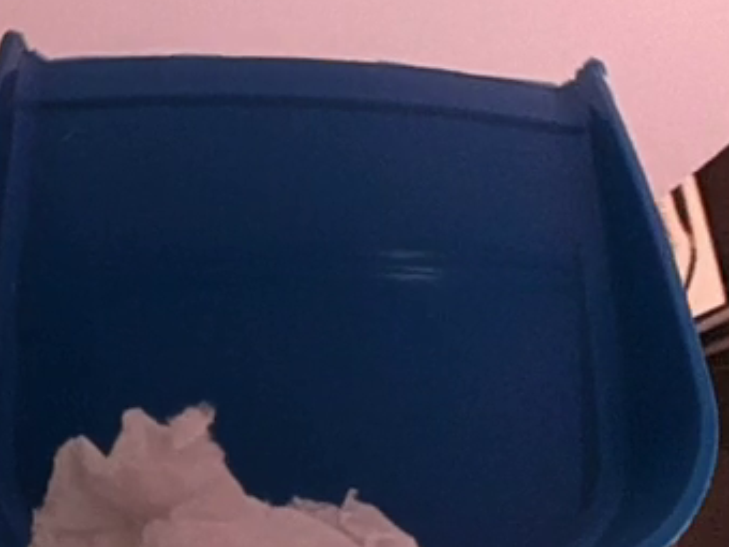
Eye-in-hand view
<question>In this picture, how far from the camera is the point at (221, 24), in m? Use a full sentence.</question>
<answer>The estimated depth of the point at (221, 24) from the camera is 0.509 m.</answer>
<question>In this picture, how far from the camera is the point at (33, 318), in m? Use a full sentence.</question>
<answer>The estimated depth of the point at (33, 318) from the camera is 0.120 m.</answer>
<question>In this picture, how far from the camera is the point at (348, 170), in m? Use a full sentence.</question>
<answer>The estimated depth of the point at (348, 170) from the camera is 0.141 m.</answer>
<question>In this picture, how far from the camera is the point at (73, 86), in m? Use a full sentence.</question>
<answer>The estimated depth of the point at (73, 86) from the camera is 0.142 m.</answer>
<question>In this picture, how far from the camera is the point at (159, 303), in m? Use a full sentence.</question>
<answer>The estimated depth of the point at (159, 303) from the camera is 0.125 m.</answer>
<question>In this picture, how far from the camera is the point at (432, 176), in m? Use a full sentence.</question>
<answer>The estimated depth of the point at (432, 176) from the camera is 0.142 m.</answer>
